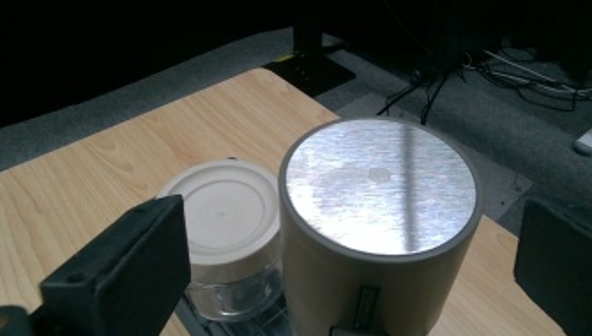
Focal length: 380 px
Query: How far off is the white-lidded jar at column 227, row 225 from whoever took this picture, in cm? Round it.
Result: ~22 centimeters
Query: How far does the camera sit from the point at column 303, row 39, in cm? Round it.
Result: ~161 centimeters
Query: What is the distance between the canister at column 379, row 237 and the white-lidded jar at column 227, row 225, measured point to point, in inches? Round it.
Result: ~6 inches
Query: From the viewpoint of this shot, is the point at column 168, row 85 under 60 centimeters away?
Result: No
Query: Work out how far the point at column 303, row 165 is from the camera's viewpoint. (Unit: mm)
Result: ~108 millimeters
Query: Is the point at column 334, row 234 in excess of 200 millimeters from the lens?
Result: No
